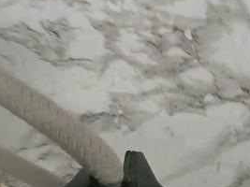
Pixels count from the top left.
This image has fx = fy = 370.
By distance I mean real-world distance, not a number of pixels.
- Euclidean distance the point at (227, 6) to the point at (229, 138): 5.8 inches
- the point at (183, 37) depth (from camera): 15.1 inches
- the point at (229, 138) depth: 16.4 inches
